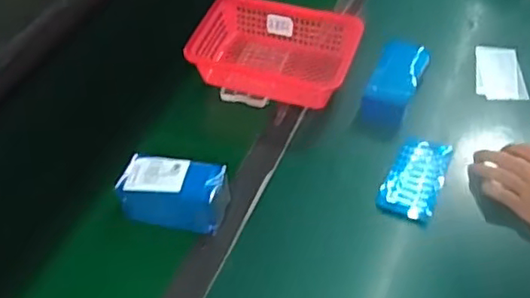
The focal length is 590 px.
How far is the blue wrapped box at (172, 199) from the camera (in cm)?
68.3
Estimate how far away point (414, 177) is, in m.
0.713
